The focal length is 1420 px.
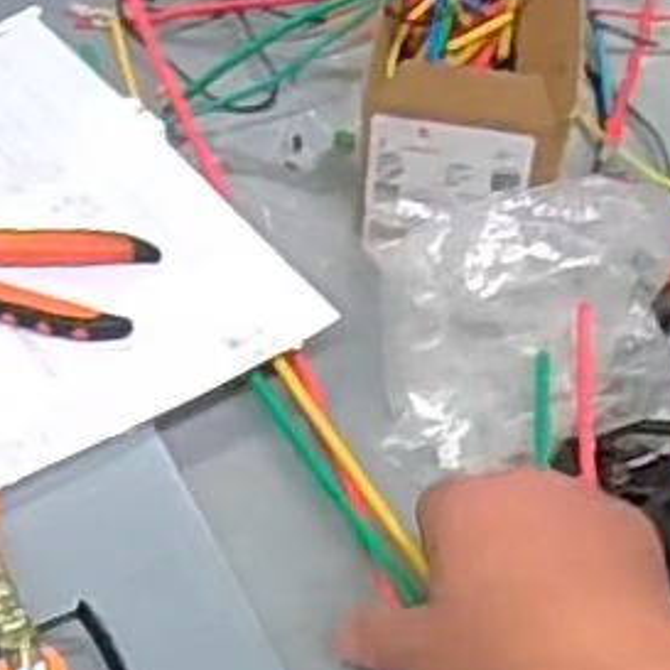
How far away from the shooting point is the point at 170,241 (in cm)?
70.2

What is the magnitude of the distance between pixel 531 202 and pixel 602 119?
210 millimetres

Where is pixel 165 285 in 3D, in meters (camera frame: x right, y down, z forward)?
(-0.082, -0.024, 0.681)

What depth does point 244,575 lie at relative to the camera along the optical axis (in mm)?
582

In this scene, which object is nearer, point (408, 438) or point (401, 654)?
point (401, 654)

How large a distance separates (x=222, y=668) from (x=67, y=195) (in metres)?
0.29

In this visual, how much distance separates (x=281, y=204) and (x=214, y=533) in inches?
8.77

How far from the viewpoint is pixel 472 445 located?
2.081 ft

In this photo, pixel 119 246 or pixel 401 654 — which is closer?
pixel 401 654

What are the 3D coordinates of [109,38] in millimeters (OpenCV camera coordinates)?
(-129, -170, 805)

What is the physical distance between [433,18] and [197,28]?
145 mm

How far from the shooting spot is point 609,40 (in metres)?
0.86

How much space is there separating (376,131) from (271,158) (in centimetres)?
10.1

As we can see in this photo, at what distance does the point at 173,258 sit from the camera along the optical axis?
0.69m

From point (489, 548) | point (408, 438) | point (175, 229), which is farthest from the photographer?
point (175, 229)

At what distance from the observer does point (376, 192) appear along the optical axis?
2.354 ft

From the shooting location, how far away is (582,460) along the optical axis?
2.027ft

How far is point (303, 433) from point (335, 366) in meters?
0.04

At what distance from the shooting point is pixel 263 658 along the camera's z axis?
55.5 cm

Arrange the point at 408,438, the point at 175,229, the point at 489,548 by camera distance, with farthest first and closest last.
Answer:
the point at 175,229
the point at 408,438
the point at 489,548

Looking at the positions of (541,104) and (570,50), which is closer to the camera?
(541,104)

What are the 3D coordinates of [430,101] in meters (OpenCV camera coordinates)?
(0.046, -0.113, 0.681)

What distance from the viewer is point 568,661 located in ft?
1.48
